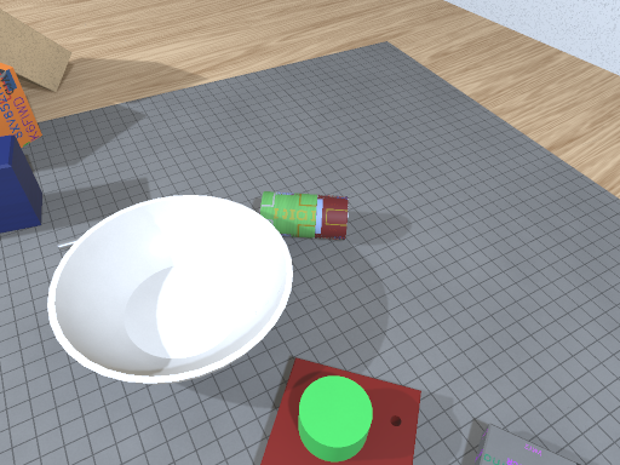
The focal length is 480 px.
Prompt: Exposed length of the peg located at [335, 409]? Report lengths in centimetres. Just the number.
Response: 1.5

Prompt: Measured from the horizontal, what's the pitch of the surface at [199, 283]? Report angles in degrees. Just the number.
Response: 0

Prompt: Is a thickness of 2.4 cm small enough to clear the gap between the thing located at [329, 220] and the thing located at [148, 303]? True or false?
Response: false

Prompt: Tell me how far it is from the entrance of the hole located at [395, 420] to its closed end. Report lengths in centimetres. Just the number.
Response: 0.7

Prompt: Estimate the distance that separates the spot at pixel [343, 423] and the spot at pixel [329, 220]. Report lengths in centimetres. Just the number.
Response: 11.8

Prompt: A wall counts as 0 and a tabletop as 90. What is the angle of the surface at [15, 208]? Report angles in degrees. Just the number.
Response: 0

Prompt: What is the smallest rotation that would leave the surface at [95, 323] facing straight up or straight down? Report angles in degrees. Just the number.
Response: 46

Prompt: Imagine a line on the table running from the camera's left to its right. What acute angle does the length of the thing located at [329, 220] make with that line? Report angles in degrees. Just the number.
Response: 3

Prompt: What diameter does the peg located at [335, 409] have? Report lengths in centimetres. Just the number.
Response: 2.9

